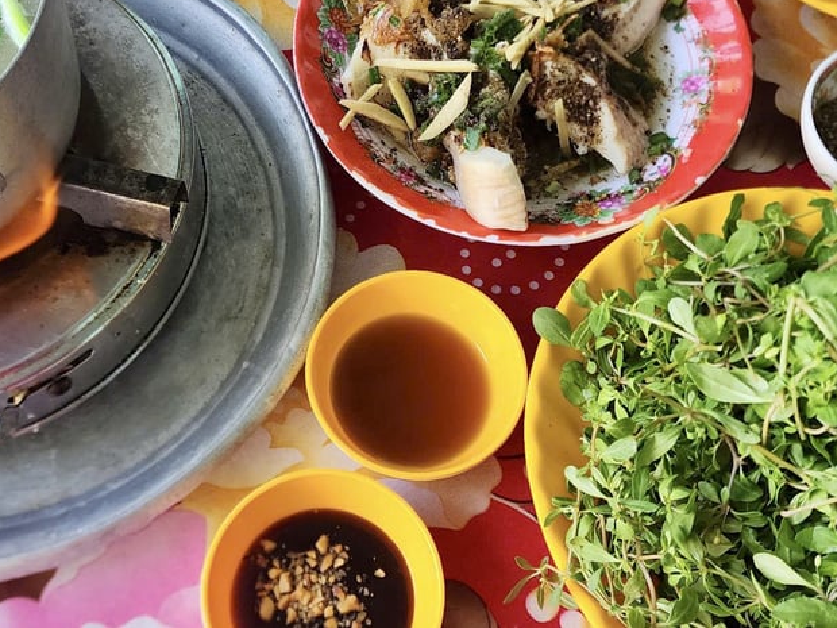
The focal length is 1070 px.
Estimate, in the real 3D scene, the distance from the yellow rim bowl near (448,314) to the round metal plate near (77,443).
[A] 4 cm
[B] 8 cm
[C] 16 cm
[C]
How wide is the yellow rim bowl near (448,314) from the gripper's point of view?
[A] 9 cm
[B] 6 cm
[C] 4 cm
[A]
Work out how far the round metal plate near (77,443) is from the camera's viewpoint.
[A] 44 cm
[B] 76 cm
[A]
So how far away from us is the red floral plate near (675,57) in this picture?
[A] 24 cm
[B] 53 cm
[B]
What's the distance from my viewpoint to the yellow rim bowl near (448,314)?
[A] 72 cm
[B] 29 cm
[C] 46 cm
[C]
